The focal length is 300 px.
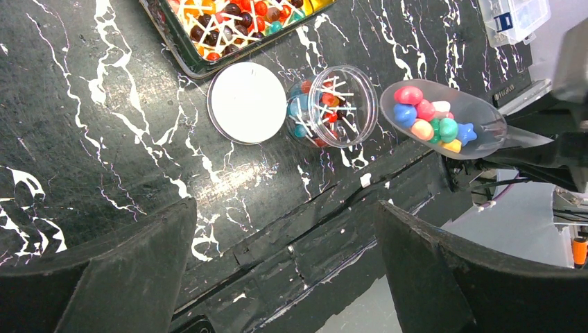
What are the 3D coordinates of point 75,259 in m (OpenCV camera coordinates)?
(-0.053, 0.022, 0.074)

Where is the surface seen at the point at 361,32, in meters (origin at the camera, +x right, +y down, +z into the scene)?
(0.095, -0.177, 0.387)

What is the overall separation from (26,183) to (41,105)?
2.46 inches

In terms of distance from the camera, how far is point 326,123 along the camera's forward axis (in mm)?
346

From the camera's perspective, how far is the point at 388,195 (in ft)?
1.402

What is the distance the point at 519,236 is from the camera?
0.612 metres

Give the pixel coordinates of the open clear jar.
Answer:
(333, 105)

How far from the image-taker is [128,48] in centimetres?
26.1

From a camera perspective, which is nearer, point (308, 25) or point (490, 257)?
point (490, 257)

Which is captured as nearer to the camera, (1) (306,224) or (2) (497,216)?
(1) (306,224)

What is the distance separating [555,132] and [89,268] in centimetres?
33.6

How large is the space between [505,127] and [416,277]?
0.241 meters

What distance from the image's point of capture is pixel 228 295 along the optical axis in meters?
0.319

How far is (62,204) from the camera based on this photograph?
0.795 feet

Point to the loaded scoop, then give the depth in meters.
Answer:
(478, 139), 0.275 meters

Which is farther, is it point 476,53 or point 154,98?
point 476,53

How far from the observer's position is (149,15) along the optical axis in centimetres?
26.5

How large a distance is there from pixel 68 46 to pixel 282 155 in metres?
0.215

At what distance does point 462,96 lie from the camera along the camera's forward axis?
276mm
